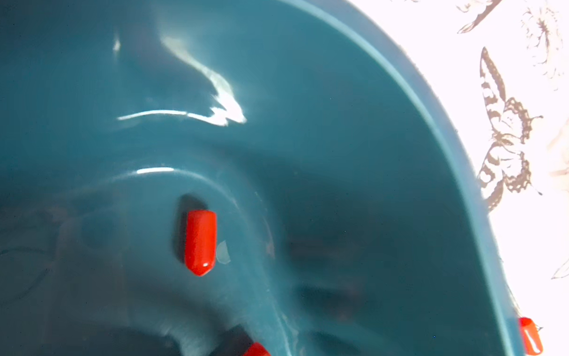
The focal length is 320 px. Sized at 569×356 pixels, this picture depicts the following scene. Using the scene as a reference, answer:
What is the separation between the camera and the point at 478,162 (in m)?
0.191

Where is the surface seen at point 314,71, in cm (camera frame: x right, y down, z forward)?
(0.5, -1.7, 5.9)

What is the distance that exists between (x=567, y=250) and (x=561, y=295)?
0.027 metres

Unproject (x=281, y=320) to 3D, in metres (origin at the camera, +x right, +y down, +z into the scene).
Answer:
(-0.002, 0.047, 0.109)

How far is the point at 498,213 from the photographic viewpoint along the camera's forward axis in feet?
0.639

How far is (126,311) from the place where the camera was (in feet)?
0.275

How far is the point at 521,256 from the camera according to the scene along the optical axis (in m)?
0.203

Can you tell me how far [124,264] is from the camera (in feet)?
0.280

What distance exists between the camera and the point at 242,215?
10.5 centimetres

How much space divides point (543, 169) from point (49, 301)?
26.8 cm

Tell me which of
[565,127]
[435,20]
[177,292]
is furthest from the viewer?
[565,127]

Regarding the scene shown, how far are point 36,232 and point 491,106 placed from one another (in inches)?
8.89

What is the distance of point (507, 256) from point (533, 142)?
0.071 metres

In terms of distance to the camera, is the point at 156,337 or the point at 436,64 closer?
the point at 156,337

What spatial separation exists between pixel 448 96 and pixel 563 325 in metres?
0.155

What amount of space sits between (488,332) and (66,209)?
10.2 cm

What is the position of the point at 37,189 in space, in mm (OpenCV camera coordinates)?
(-66, 3, 75)

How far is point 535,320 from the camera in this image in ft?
0.665

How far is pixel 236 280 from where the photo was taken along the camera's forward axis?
10.3cm

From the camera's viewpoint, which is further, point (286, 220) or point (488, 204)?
point (488, 204)

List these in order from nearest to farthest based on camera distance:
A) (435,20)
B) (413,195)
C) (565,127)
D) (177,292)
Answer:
(413,195) < (177,292) < (435,20) < (565,127)

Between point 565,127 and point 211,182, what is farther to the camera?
point 565,127

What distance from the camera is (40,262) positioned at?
7.4 cm
